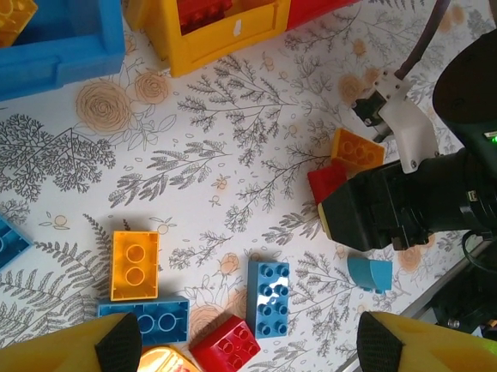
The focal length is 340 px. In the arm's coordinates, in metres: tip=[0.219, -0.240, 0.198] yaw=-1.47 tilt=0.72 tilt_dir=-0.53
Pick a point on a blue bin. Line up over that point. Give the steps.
Blue bin: at (72, 42)
Spot straight below the gripper: (142, 278)
Error right in the picture ≈ -0.050 m
Error up in the picture ≈ 0.144 m
Picture right, in the arm's axes = (cos(yaw), sin(yaw)) = (cos(-1.47), sin(-1.47)) = (0.101, -0.995)
Picture up, in the arm's axes = (-sin(yaw), cos(yaw)) = (0.995, 0.101)
Move = error right × picture right + error up × picture up = -0.050 × (0.101, -0.995) + 0.144 × (0.995, 0.101) = (0.138, 0.064) m
Goal = tip + move = (0.219, -0.240) + (0.138, 0.064) = (0.357, -0.176) m
Length of the move = √(0.138² + 0.064²) = 0.152 m
Lined up before the move (within 0.02 m)? 0.152 ≥ 0.02, so no
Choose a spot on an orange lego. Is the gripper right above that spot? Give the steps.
Orange lego: at (135, 248)
Spot straight below the gripper: (142, 278)
Error right in the picture ≈ -0.005 m
Error up in the picture ≈ 0.022 m
Picture right, in the arm's axes = (cos(yaw), sin(yaw)) = (cos(-1.47), sin(-1.47)) = (0.101, -0.995)
Picture up, in the arm's axes = (-sin(yaw), cos(yaw)) = (0.995, 0.101)
Move = error right × picture right + error up × picture up = -0.005 × (0.101, -0.995) + 0.022 × (0.995, 0.101) = (0.021, 0.007) m
Goal = tip + move = (0.219, -0.240) + (0.021, 0.007) = (0.240, -0.233) m
Length of the move = √(0.021² + 0.007²) = 0.022 m
Lined up (within 0.02 m)? 0.022 ≥ 0.02, so no
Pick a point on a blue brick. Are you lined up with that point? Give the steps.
Blue brick: at (269, 278)
Spot straight below the gripper: (142, 278)
Error right in the picture ≈ 0.104 m
Error up in the picture ≈ -0.005 m
Picture right, in the arm's axes = (cos(yaw), sin(yaw)) = (cos(-1.47), sin(-1.47)) = (0.101, -0.995)
Picture up, in the arm's axes = (-sin(yaw), cos(yaw)) = (0.995, 0.101)
Move = error right × picture right + error up × picture up = 0.104 × (0.101, -0.995) + (-0.005) × (0.995, 0.101) = (0.006, -0.104) m
Goal = tip + move = (0.219, -0.240) + (0.006, -0.104) = (0.225, -0.344) m
Length of the move = √(0.006² + (-0.104)²) = 0.104 m
Lined up (within 0.02 m)? 0.104 ≥ 0.02, so no
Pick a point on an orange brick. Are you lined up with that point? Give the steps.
Orange brick: at (360, 154)
Spot straight below the gripper: (142, 278)
Error right in the picture ≈ 0.215 m
Error up in the picture ≈ 0.113 m
Picture right, in the arm's axes = (cos(yaw), sin(yaw)) = (cos(-1.47), sin(-1.47)) = (0.101, -0.995)
Picture up, in the arm's axes = (-sin(yaw), cos(yaw)) = (0.995, 0.101)
Move = error right × picture right + error up × picture up = 0.215 × (0.101, -0.995) + 0.113 × (0.995, 0.101) = (0.134, -0.203) m
Goal = tip + move = (0.219, -0.240) + (0.134, -0.203) = (0.353, -0.443) m
Length of the move = √(0.134² + (-0.203)²) = 0.243 m
Lined up (within 0.02 m)? 0.243 ≥ 0.02, so no
